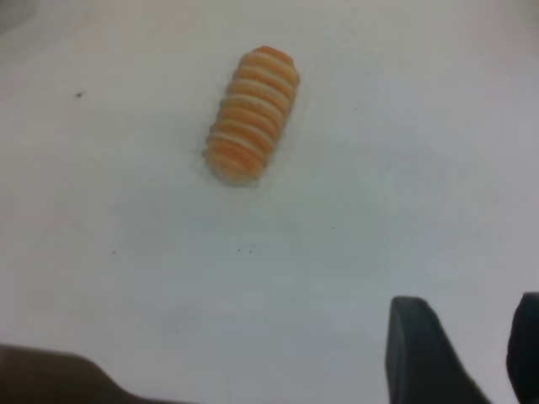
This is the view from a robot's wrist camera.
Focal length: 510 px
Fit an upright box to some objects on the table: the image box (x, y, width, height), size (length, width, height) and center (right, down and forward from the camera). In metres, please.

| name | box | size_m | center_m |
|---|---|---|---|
| orange striped bread roll | [205, 46, 95, 138] | [0.142, 0.059, 0.043] | [-0.014, -0.079, 0.479] |

